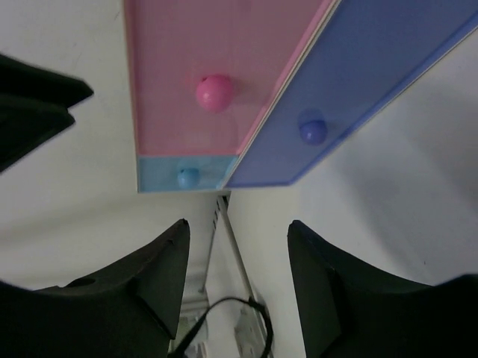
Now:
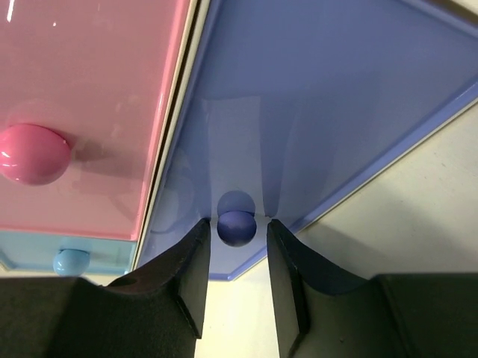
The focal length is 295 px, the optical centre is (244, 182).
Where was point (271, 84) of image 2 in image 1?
[358, 37]
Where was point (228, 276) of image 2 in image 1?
[288, 182]
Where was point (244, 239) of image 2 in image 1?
[320, 140]
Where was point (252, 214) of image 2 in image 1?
[323, 122]
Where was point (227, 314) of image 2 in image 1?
[291, 211]
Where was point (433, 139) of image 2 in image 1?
[449, 55]
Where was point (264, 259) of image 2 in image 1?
[322, 161]
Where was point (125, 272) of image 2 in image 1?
[220, 187]
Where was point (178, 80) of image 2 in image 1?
[311, 43]
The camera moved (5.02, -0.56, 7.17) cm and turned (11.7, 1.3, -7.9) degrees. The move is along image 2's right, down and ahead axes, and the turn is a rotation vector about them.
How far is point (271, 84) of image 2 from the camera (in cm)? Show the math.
Match in image 1: (358, 37)
Lens distortion: small
Corrected for the turn = (358, 37) rotated by (-11.7, -1.3, 7.9) degrees = (356, 121)
Disparity in x = 356 - 271 = 85 px
Pixels from centre = 356 - 244 = 112 px
Depth = (focal length × move right - pixels from centre × move ahead) / disparity = (295 × 5.02 - 112 × 7.17) / 85 = (1480.9 - 803.04) / 85 = 677.86 / 85 = 8.0 cm
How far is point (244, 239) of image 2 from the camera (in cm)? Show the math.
Match in image 1: (320, 140)
Lens distortion: small
Corrected for the turn = (320, 140) rotated by (-11.7, -1.3, 7.9) degrees = (313, 211)
Disparity in x = 313 - 244 = 69 px
Pixels from centre = 313 - 244 = 69 px
Depth = (focal length × move right - pixels from centre × move ahead) / disparity = (295 × 5.02 - 69 × 7.17) / 69 = (1480.9 - 494.73) / 69 = 986.17 / 69 = 14.3 cm
